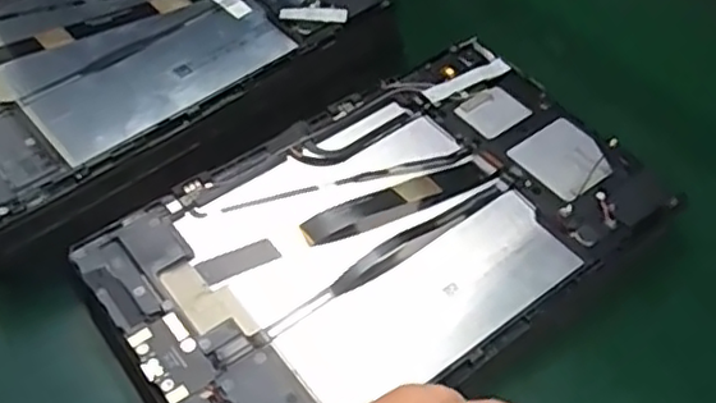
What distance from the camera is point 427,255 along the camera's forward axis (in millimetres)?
331

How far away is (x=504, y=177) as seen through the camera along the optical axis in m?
0.35

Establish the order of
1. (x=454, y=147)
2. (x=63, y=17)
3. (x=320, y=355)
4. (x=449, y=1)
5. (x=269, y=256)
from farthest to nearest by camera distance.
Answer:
1. (x=449, y=1)
2. (x=63, y=17)
3. (x=454, y=147)
4. (x=269, y=256)
5. (x=320, y=355)

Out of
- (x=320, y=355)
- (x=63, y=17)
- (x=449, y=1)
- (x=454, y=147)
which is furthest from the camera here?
(x=449, y=1)

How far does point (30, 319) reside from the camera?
35.3 cm

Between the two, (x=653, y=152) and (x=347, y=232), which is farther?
(x=653, y=152)

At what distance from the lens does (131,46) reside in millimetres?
391

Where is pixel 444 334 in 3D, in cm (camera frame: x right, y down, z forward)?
(3.5, 5.4, 30.4)

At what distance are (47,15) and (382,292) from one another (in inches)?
9.45

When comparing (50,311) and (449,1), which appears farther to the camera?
(449,1)

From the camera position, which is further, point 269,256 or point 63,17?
point 63,17

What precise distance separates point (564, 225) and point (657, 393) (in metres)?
0.08

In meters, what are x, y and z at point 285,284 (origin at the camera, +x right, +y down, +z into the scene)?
(-0.030, 0.035, 0.319)

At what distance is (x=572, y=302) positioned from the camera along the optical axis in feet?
1.04

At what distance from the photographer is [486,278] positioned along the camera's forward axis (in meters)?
0.32

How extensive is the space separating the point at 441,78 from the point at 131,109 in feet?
0.52

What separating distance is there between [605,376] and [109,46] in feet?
0.94

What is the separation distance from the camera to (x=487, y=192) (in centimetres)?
35.0

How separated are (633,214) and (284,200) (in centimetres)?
15.8

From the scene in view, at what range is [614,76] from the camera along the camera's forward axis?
42.7 centimetres

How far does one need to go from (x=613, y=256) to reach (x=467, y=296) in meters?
0.07

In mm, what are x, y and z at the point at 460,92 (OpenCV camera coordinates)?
(54, -56, 394)

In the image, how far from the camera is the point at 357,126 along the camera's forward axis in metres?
0.38
